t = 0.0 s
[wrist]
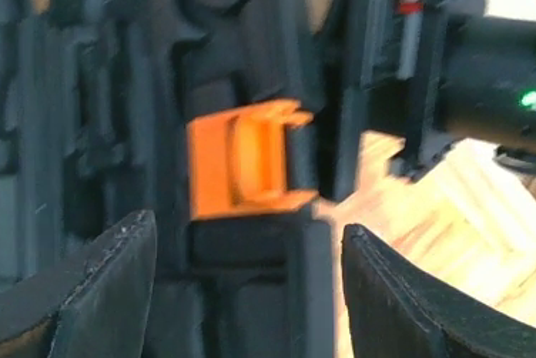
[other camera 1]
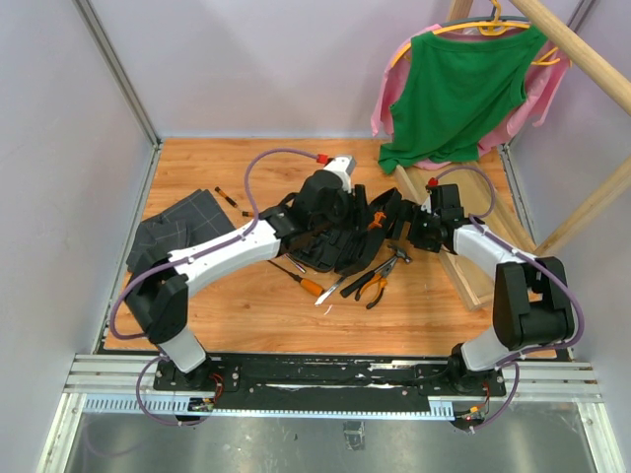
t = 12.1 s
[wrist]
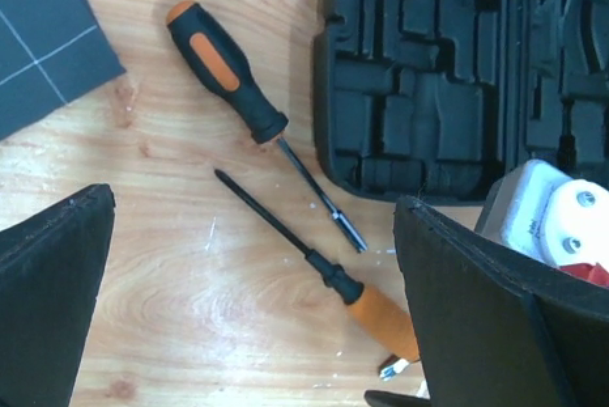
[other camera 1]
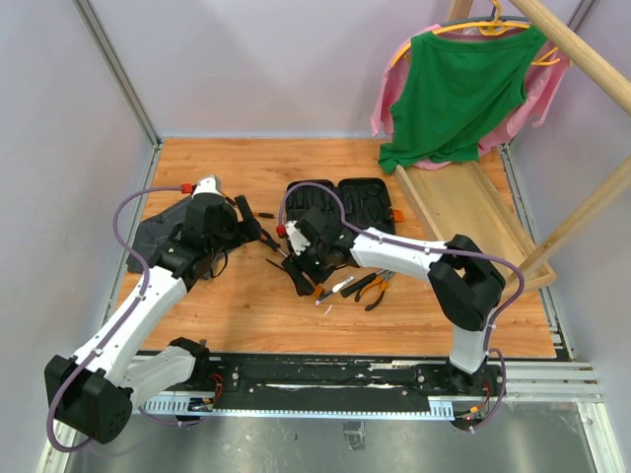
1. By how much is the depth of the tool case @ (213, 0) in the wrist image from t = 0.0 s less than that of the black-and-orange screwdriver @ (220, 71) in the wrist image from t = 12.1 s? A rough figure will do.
0.06 m
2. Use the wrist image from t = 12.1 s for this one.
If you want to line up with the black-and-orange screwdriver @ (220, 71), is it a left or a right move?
left
